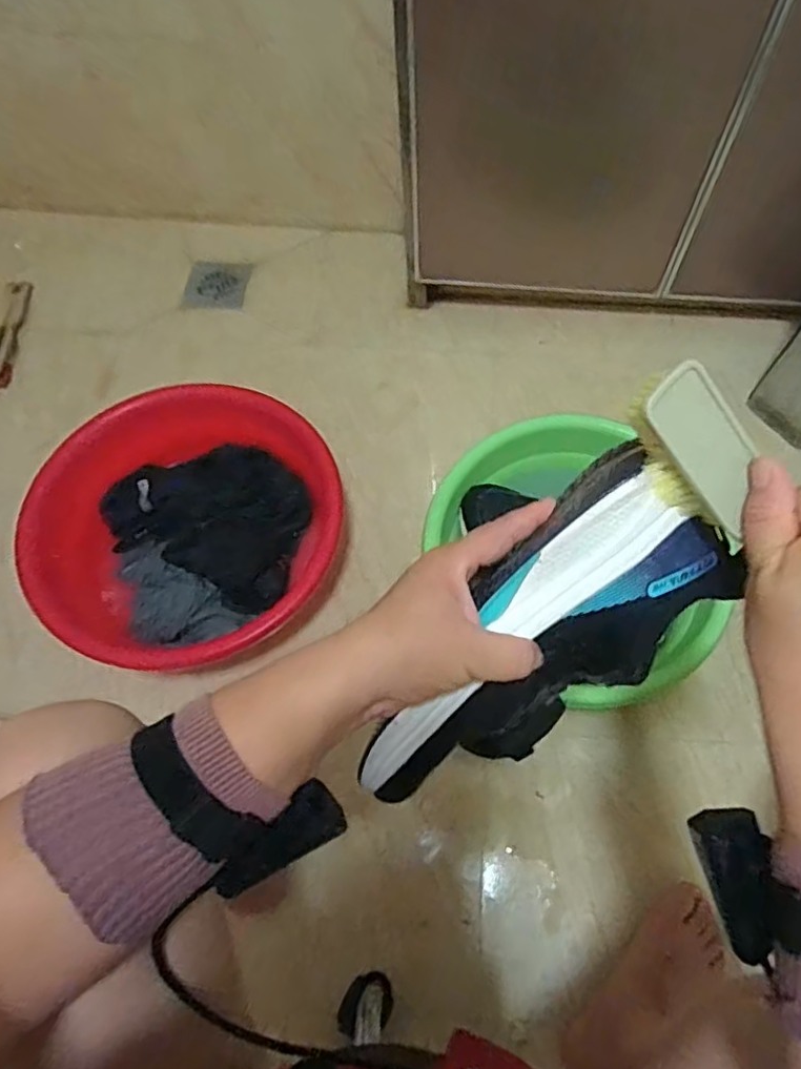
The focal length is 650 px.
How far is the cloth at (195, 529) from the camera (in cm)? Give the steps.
Opposite edges: (102, 498), (288, 586)
Actual size parallel to the image plane ≈ 27.8 cm
Size in the image = √((288 - 102)² + (586 - 498)²) = 206 px
Depth = focal length × actual size / size in the image = 650 × 27.8 / 206 = 87.7 cm
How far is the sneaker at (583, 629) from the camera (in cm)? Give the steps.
Opposite edges: (360, 787), (695, 505)
Actual size parallel to the image plane ≈ 25.6 cm
Size in the image = √((695 - 360)² + (787 - 505)²) = 438 px
Depth = focal length × actual size / size in the image = 650 × 25.6 / 438 = 38.0 cm
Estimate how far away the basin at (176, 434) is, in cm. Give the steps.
Opposite edges: (15, 528), (346, 528)
Actual size parallel to the image plane ≈ 43.4 cm
Size in the image = 346 - 15 = 331 px
Depth = focal length × actual size / size in the image = 650 × 43.4 / 331 = 85.2 cm
